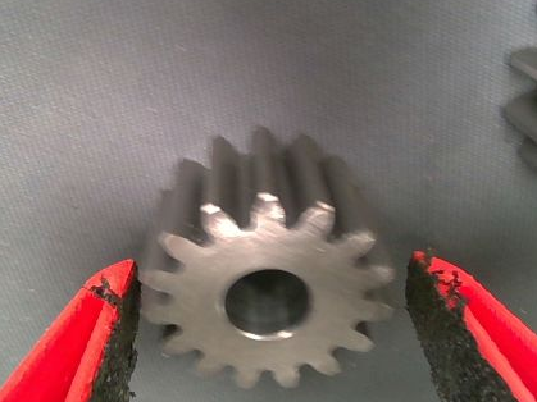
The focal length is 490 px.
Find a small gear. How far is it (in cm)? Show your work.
Position in the image: (259, 287)
Endpoints: (236, 382), (314, 143)
Apparent span = √((314 − 236)² + (382 − 143)²) = 251 px
Real span ≈ 4.7 cm
Depth = focal length × real span / apparent span = 490 × 4.7 / 251 = 9.2 cm
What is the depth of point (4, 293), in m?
0.112
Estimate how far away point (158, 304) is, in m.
0.079
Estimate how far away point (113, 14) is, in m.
0.084
